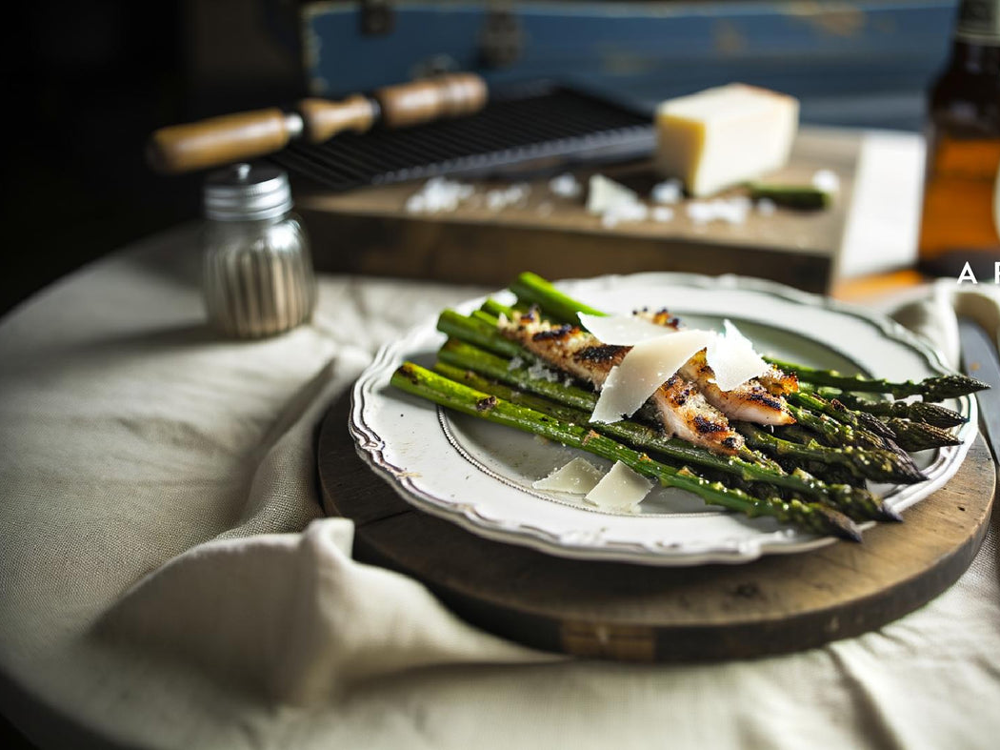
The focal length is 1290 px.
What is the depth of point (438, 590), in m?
0.486
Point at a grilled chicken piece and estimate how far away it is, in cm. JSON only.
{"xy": [596, 371], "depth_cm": 57.6}
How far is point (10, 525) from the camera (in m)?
0.542
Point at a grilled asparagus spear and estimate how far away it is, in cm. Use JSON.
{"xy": [619, 451], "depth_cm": 54.1}
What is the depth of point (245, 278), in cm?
70.9
